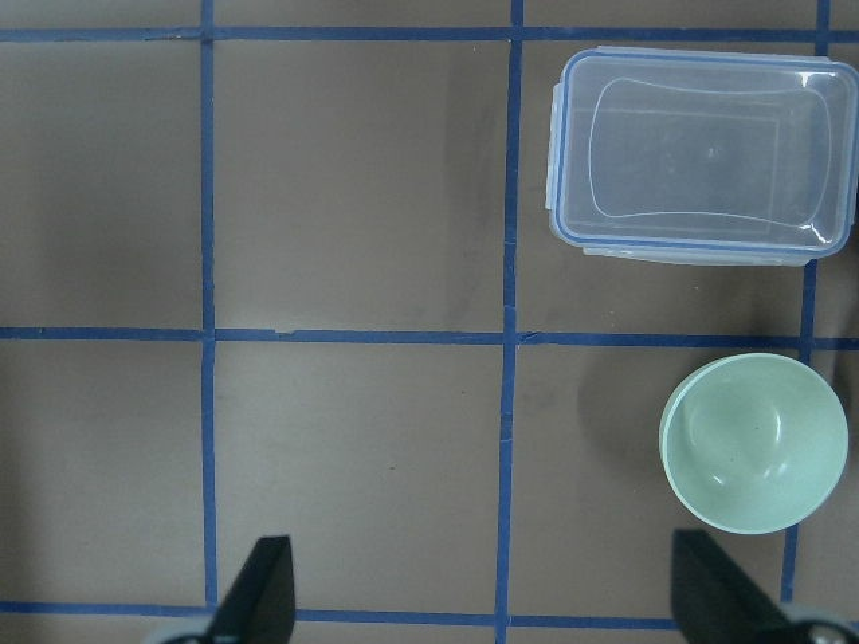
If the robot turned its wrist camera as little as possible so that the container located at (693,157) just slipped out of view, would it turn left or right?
Left.
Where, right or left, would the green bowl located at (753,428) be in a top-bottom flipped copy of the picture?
Right.
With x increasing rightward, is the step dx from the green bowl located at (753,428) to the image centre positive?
No.
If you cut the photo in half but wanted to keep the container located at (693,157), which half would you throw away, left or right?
Left.
